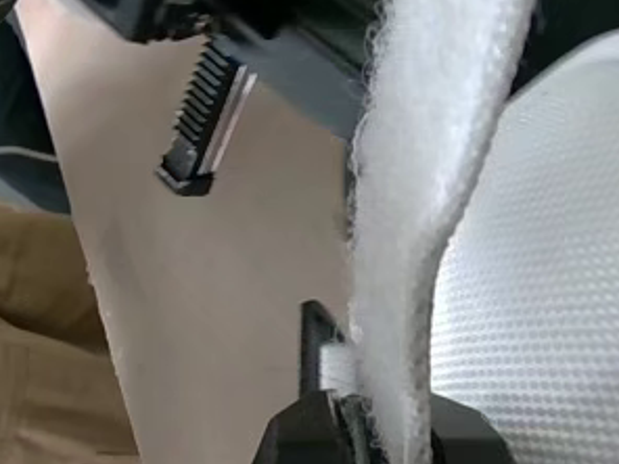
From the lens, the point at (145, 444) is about 0.254 m away.
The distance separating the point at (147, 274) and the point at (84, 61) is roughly 0.124 m.
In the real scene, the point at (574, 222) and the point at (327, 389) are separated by 0.049 m, point to point.
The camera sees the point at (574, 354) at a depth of 0.098 m.
